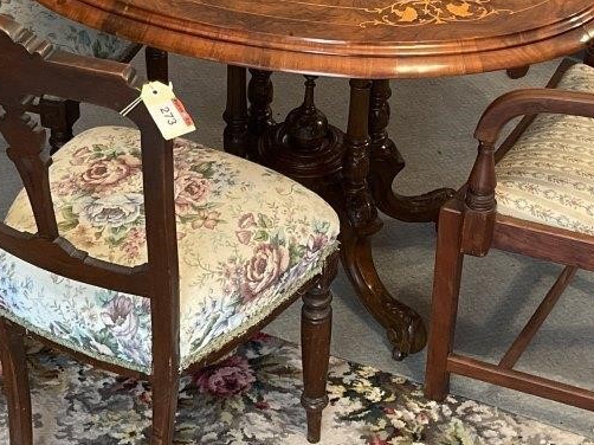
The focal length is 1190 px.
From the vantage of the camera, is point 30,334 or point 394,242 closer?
point 30,334

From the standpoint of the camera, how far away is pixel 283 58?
164 centimetres

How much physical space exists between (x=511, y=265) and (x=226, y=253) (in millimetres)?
938

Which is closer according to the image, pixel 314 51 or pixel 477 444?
pixel 314 51

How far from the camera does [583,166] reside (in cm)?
191

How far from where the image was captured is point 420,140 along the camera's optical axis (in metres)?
2.81

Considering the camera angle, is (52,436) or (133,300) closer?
(133,300)

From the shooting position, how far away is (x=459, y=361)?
6.73 ft

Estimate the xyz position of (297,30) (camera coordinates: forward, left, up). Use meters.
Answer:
(1.66, 0.00, 0.27)

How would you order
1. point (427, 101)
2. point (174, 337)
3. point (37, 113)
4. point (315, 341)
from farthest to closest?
point (427, 101), point (37, 113), point (315, 341), point (174, 337)

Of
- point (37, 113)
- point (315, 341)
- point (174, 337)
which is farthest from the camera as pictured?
point (37, 113)

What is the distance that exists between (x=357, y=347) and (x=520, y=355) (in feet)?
1.02

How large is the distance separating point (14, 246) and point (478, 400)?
37.0 inches

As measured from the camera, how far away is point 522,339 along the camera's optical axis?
6.94 feet

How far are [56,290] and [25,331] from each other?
0.55 ft

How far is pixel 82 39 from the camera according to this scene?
2.33m

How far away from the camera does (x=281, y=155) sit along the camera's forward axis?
2357mm

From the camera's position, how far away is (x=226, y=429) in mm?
2077

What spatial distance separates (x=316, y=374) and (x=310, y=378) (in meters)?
0.01

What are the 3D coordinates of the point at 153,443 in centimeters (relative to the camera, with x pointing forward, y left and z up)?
(175, 21, -32)

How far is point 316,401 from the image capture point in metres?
2.01

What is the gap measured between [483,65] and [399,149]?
1.14m

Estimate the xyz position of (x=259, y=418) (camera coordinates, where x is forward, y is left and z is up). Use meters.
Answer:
(2.10, 0.06, -0.34)
